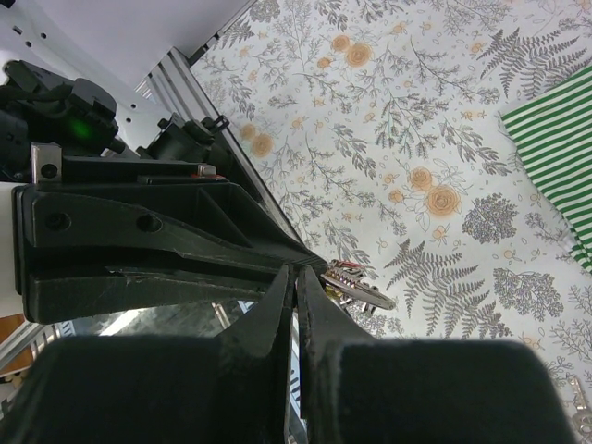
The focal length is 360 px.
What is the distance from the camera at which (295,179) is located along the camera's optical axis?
54.9cm

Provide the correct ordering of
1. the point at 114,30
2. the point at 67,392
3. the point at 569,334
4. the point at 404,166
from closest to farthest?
1. the point at 67,392
2. the point at 569,334
3. the point at 404,166
4. the point at 114,30

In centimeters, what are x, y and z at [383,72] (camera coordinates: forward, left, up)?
(52.4, -12.2, 22.3)

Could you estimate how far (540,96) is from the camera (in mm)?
393

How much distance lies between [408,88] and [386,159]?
0.351 feet

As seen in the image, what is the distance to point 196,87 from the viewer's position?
0.676 meters

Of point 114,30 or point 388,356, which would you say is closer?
point 388,356

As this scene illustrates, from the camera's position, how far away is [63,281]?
0.475 feet

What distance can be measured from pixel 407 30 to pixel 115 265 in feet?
1.737

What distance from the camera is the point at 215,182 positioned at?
20.2cm

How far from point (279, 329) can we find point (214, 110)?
2.054ft

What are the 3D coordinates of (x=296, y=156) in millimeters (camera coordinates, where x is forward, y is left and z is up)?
(557, 4, 106)

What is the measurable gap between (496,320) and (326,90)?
396mm

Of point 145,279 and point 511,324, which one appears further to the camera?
point 511,324

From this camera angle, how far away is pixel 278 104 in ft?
1.935

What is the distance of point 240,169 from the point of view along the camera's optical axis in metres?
0.585

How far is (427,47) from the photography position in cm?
50.3

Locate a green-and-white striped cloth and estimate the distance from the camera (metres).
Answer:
(555, 140), 0.402 metres
